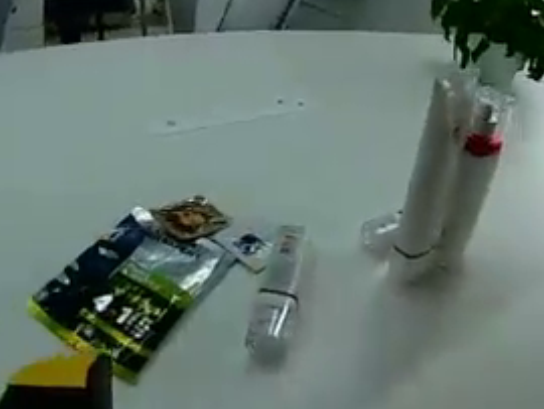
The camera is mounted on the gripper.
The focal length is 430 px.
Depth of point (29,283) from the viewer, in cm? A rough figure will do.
32
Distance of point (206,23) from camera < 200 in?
yes
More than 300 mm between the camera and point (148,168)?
yes
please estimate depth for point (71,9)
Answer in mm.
2623
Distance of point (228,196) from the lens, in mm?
459
